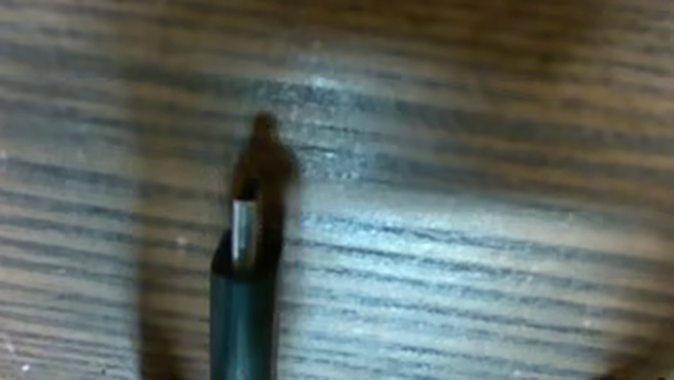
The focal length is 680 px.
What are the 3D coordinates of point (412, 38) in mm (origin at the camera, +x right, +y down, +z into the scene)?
(7, -15, 65)

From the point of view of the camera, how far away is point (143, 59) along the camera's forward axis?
0.229ft

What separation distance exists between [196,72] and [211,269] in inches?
0.95

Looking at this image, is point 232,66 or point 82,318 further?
point 82,318

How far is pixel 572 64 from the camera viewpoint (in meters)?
0.07

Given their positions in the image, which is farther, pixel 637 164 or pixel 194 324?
pixel 194 324

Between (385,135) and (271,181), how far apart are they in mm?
14

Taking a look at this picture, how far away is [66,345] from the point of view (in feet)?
0.32

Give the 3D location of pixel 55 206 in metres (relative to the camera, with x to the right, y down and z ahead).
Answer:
(-0.033, 0.002, 0.083)

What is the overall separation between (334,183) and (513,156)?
0.02 meters

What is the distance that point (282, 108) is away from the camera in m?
0.07

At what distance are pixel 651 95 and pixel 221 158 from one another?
1.80 inches

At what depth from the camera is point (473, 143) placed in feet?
0.24

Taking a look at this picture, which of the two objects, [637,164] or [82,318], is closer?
[637,164]

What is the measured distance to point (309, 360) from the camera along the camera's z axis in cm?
9.6

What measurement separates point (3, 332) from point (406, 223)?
59 mm

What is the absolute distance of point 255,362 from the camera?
86 millimetres

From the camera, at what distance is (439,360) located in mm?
94

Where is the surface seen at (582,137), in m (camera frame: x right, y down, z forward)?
(0.026, -0.006, 0.070)

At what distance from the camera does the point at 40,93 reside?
7.4 centimetres
